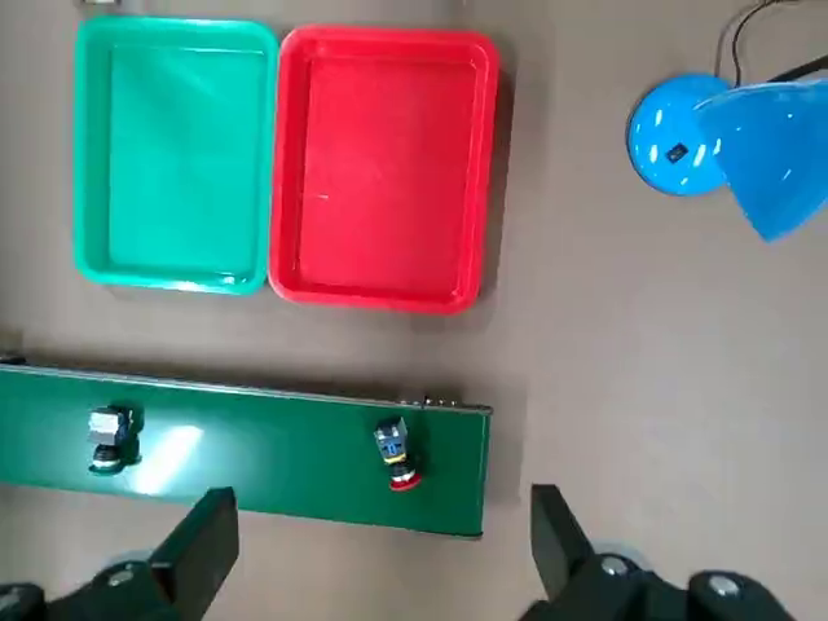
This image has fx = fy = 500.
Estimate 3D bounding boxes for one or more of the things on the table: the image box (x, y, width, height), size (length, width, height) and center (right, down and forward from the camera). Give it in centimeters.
red plastic tray: [269, 26, 230, 288]; [32.6, 25.8, 3.2]; [-3.9, -16.8, 61.7] cm

